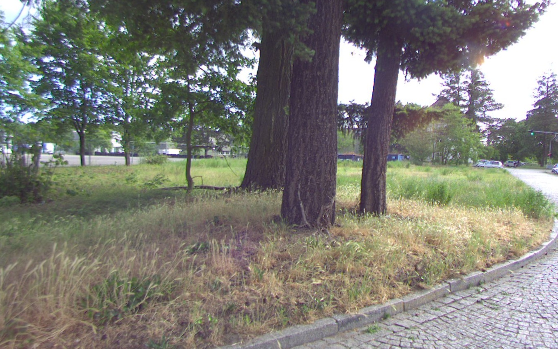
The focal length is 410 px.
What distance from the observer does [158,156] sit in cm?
2982

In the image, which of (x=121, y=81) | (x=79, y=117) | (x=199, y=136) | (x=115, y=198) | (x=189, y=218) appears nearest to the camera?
(x=189, y=218)

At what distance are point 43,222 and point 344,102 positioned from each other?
5463mm

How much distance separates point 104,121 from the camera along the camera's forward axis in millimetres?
23636

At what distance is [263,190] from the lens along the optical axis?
26.9 feet

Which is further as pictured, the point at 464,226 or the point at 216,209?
the point at 464,226

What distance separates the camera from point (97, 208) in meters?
7.73

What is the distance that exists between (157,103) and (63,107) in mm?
15246

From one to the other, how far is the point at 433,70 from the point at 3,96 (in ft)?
70.0

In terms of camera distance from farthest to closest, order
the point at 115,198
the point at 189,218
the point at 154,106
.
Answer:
the point at 154,106, the point at 115,198, the point at 189,218

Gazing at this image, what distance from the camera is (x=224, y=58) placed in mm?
4166

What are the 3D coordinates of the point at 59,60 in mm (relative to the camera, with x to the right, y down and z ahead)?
(-12237, -6119, 23158)

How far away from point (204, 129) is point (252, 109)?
341 centimetres

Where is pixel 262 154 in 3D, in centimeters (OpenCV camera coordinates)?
(-34, -41, 861)

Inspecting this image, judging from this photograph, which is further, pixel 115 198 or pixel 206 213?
pixel 115 198

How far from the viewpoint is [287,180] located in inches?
224

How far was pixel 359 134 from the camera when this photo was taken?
8.24 metres

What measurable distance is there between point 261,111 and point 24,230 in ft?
15.6

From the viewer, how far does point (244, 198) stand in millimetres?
7681

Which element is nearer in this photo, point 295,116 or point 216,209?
point 295,116

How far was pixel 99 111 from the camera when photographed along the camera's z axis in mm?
25350

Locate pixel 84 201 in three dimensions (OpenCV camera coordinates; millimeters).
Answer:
(-3993, 539, 8591)

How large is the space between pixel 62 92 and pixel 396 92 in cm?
2221
